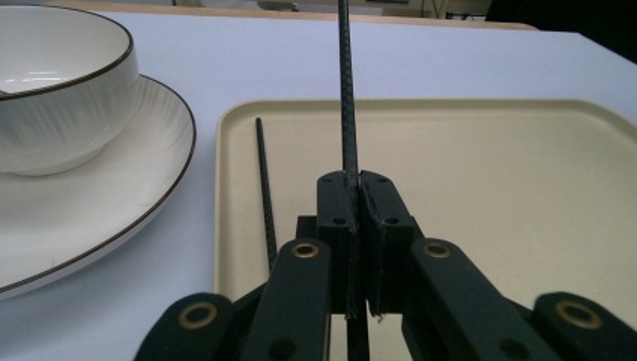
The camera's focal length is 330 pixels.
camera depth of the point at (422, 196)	219 mm
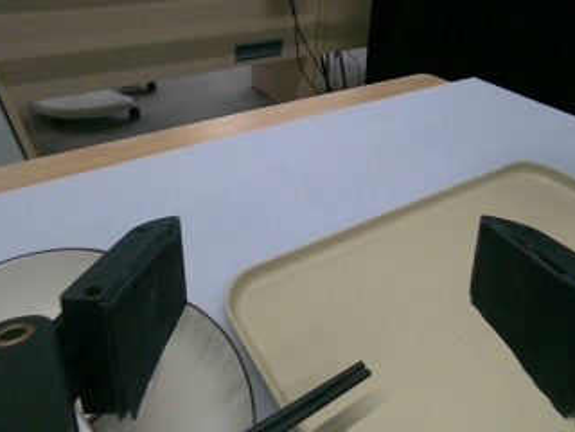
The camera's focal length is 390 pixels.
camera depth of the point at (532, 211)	367 mm
